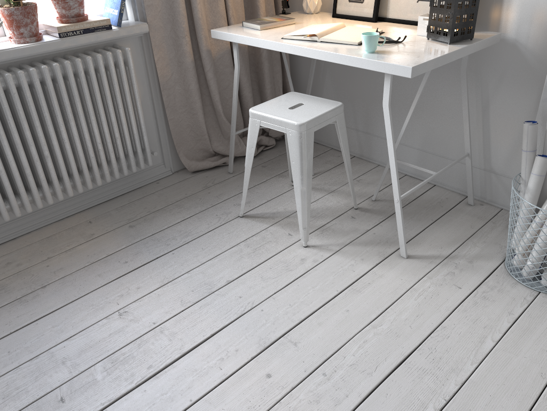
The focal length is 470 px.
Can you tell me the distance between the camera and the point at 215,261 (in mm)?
1971

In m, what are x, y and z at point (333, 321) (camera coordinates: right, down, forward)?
(0.21, 0.41, 1.65)

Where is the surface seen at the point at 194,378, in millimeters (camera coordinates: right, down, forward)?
(-246, 541, 1470)

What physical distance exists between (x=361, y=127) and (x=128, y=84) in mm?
1264

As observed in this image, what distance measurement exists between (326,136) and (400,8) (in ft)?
3.06

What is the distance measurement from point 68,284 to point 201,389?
79 centimetres

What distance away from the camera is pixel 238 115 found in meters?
2.70

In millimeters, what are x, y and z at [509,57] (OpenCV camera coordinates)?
(973, -602, 1954)

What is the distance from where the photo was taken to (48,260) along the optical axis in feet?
6.67

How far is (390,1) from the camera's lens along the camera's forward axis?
7.08 ft

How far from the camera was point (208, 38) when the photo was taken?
2367mm

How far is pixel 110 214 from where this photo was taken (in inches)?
91.8

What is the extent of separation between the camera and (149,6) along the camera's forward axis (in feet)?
7.24

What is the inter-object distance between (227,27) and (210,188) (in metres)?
0.81

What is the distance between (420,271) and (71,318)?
1.33 metres

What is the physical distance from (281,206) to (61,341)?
114 centimetres

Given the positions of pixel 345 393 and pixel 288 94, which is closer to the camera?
pixel 345 393

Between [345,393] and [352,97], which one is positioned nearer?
[345,393]

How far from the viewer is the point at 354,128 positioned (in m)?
2.71

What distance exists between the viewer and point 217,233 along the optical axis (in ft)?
7.07

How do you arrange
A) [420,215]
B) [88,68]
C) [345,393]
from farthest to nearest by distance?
[420,215], [88,68], [345,393]

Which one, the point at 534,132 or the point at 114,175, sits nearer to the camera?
the point at 534,132

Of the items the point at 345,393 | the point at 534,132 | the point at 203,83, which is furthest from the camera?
the point at 203,83
